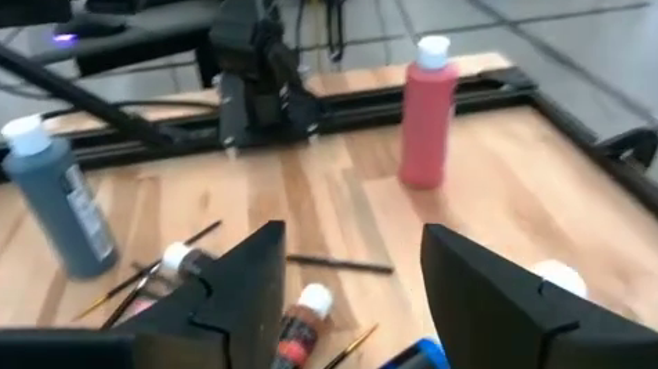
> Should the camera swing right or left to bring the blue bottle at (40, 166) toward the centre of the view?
Left.
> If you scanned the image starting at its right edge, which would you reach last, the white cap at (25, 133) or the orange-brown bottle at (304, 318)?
The white cap.
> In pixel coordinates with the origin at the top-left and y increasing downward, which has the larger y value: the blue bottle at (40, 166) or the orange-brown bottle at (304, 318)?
The orange-brown bottle.
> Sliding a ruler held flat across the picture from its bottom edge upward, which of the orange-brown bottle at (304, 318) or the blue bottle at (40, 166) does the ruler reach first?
The orange-brown bottle.
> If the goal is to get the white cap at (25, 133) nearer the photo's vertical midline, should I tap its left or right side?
Left.
